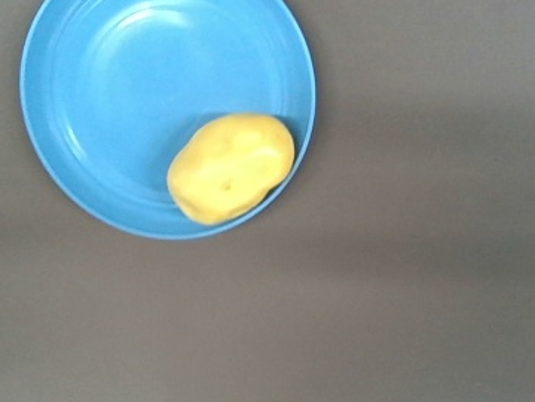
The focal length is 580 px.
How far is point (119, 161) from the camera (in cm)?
42.4
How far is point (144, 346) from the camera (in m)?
0.490
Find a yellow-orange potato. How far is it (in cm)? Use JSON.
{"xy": [231, 167], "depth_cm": 38.0}
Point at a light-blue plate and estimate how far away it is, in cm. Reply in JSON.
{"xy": [128, 73], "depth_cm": 40.1}
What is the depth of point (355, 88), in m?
0.410
